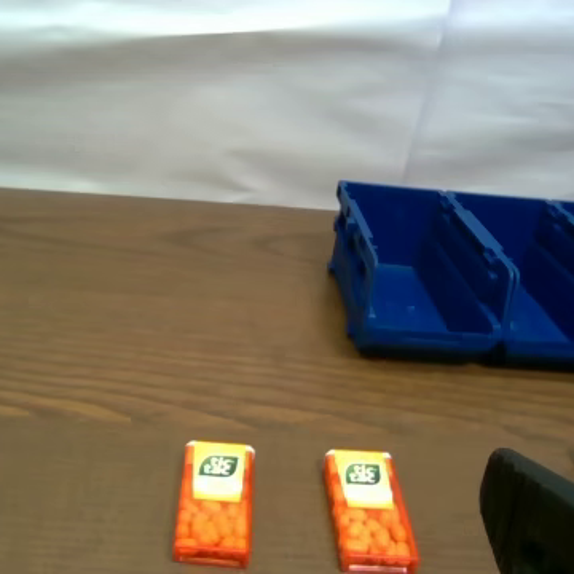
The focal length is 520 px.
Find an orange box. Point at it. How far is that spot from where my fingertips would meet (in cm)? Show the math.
Where the fingertips would meet: at (223, 479), depth: about 9.6 cm
Orange box: at (377, 542), depth: about 25.0 cm
Ahead = object depth - fingertip depth = 25.0 - 9.6 = 15.4 cm
Right of the fingertips: about 7.5 cm
Down from the fingertips: about 8.8 cm
Distance = sqrt(ahead^2 + right^2 + down^2) = sqrt(15.4^2 + 7.5^2 + 8.8^2) = 19.3 cm
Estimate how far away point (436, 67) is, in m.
0.519
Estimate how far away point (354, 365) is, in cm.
38.0
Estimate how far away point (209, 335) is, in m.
0.398
